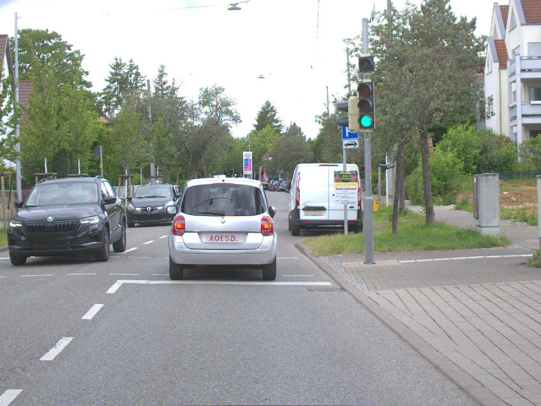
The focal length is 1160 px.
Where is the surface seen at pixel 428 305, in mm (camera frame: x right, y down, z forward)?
(1941, 1247, 14287)

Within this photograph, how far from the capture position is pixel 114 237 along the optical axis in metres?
21.5

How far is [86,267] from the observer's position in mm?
20878

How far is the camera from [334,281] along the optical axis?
18269 millimetres

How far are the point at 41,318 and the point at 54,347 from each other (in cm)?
239

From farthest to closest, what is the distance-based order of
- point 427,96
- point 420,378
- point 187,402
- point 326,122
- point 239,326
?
point 326,122, point 427,96, point 239,326, point 420,378, point 187,402

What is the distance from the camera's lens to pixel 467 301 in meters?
14.4

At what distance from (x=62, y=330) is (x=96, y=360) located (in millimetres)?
2203

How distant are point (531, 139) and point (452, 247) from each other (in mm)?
48604

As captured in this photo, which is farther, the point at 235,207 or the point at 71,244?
the point at 71,244

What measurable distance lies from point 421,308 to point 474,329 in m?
1.97

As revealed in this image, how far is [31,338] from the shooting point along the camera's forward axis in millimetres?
11514

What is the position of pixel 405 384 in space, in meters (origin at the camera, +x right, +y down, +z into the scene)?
(1.06, 1.41, 9.11)

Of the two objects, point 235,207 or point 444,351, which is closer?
point 444,351

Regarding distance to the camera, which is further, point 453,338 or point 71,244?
point 71,244

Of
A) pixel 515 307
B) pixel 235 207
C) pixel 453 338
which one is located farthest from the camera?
pixel 235 207

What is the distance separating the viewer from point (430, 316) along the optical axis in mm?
13205

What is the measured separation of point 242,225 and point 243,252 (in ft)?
1.32

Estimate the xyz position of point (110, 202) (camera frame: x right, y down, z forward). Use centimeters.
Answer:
(-323, 0, 2330)

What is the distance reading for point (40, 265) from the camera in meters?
22.2

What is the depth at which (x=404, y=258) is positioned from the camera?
22.0 metres

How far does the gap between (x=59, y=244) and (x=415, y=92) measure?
359 inches

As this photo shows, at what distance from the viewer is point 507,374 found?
368 inches
